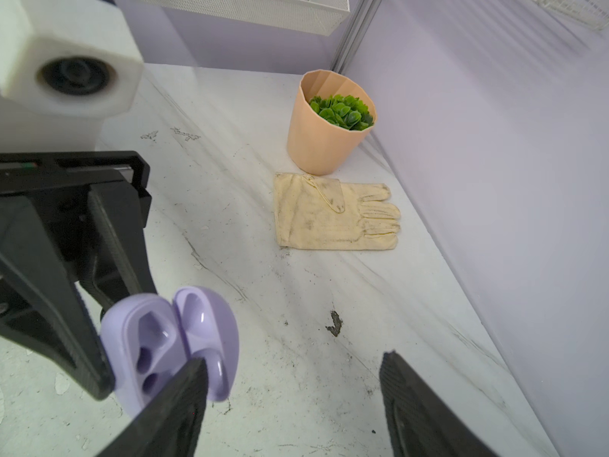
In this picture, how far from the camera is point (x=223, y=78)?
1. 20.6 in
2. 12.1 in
1. 20.6 in
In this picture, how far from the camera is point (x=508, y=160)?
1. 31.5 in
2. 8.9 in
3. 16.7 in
3. 16.7 in
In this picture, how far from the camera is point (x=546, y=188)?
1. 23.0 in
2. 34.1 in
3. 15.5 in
3. 15.5 in
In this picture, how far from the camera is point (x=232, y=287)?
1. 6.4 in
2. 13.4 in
2. 13.4 in
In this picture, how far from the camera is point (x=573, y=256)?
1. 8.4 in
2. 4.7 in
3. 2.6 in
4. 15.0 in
4. 15.0 in
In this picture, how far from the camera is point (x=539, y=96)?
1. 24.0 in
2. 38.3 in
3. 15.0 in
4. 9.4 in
3. 15.0 in
